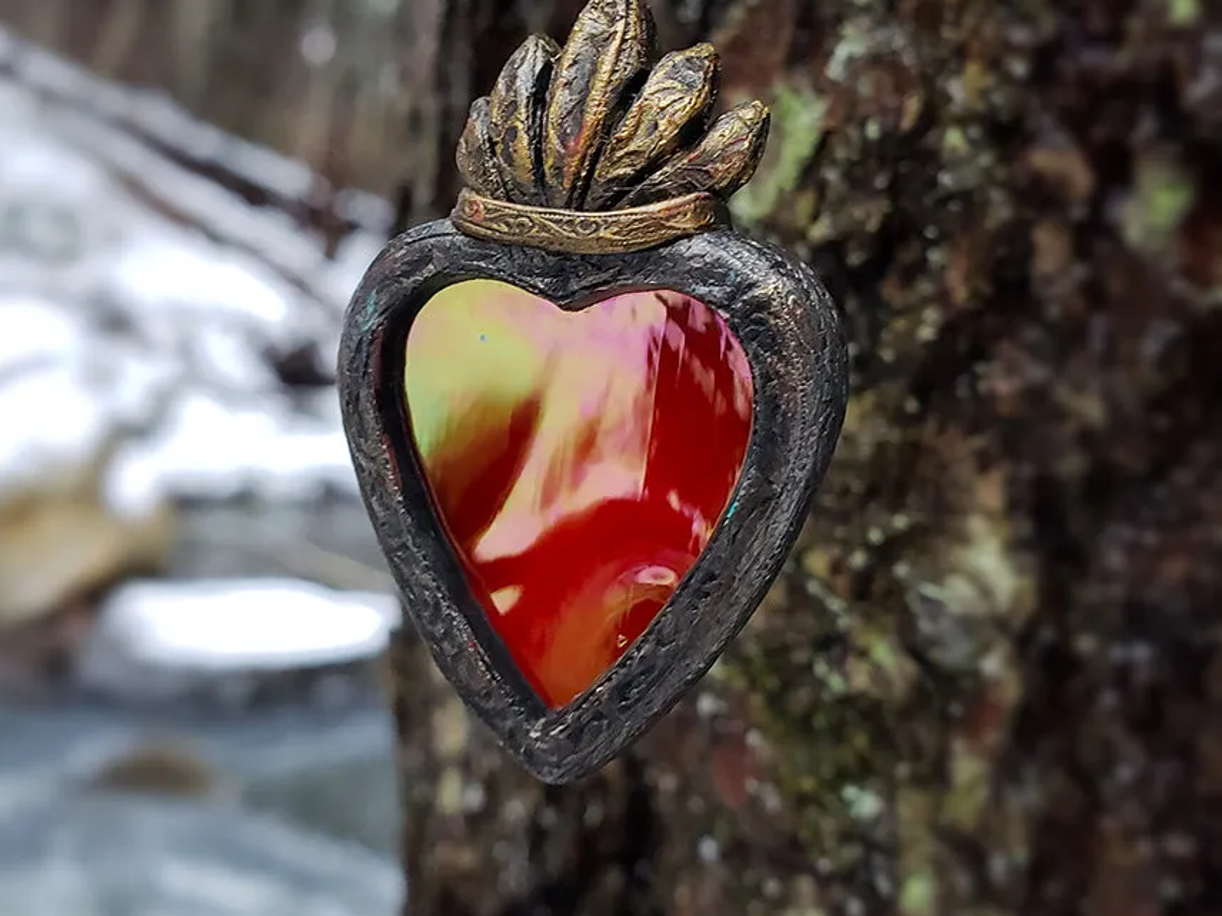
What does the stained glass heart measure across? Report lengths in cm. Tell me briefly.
Looks like 2.3cm.

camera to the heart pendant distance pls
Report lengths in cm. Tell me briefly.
I'd say 15.0cm.

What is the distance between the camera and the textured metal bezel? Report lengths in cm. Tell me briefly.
The camera is 14.4cm from the textured metal bezel.

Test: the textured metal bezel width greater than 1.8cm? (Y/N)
Y

